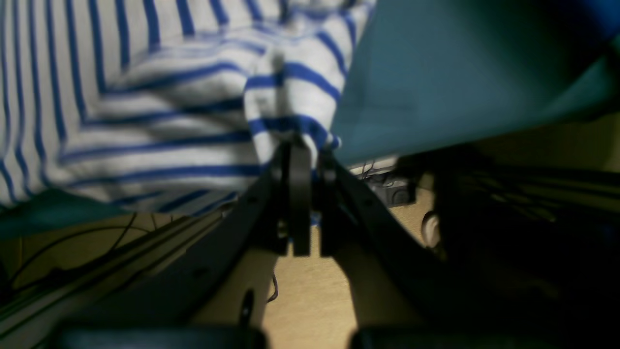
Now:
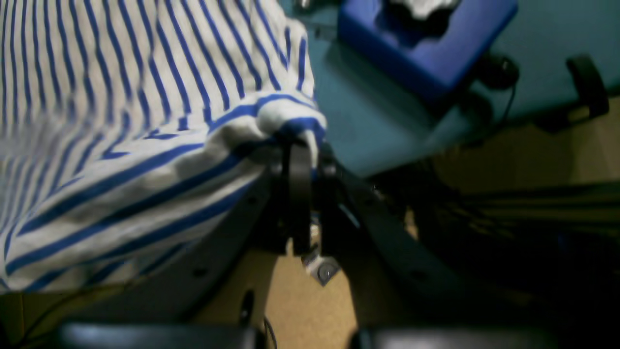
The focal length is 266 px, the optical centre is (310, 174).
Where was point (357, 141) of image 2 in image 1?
[442, 98]
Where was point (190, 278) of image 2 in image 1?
on the gripper
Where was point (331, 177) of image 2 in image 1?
on the gripper
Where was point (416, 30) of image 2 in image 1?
out of view
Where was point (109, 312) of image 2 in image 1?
on the gripper
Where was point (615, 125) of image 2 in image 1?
out of view
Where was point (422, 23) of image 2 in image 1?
out of view
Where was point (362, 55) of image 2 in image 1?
out of view
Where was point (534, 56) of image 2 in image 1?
out of view
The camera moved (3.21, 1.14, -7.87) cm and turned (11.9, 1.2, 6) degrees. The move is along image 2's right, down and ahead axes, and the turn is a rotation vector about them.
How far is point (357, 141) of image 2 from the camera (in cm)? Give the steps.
In image 1: (442, 98)
Lens distortion: small
With the camera's turn undone = (442, 98) rotated by (-11.9, -1.2, -6) degrees = (425, 143)
Parallax in x = 425 - 357 = 68 px
Pixels from centre = 425 - 310 = 115 px
Depth = (focal length * move right - pixels from centre * move ahead) / parallax = (266 * 3.21 - 115 * (-7.87)) / 68 = (853.86 - (-905.05)) / 68 = 1758.91 / 68 = 25.9 cm
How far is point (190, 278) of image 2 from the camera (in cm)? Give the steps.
In image 1: it moves with the camera, so can't triangulate
Depth ≈ 5.5 cm
